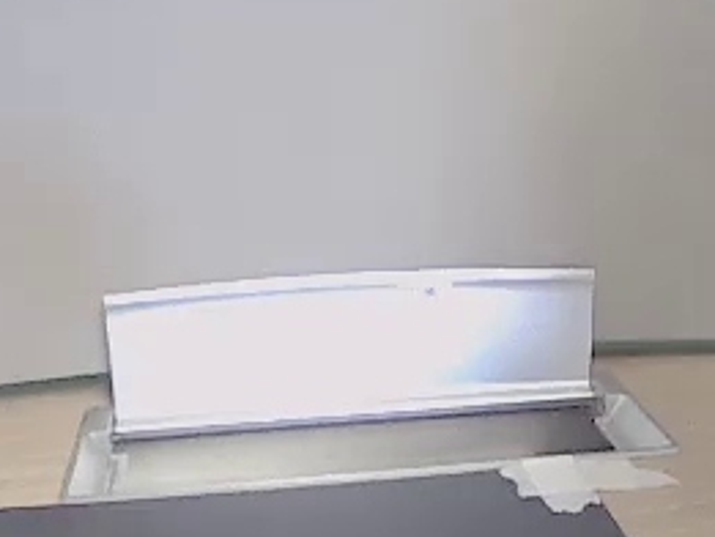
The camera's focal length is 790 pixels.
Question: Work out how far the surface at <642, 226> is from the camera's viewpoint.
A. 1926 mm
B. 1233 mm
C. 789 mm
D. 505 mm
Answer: D

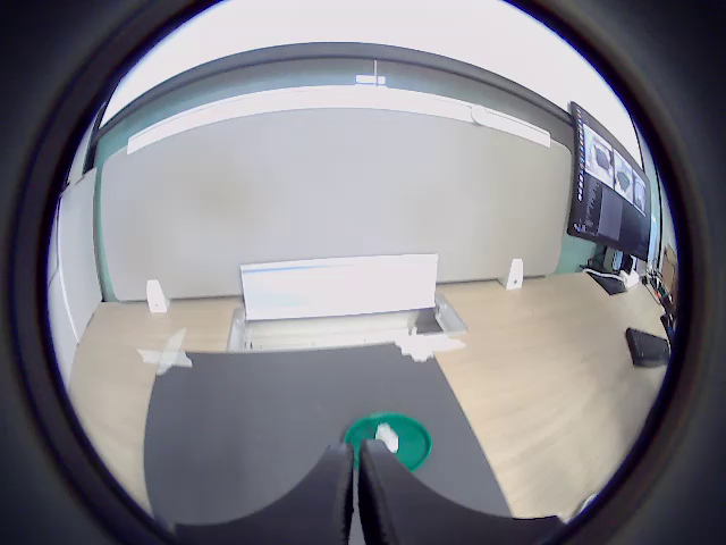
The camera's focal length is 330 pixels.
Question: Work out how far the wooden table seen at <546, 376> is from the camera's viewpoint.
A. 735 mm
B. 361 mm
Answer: B

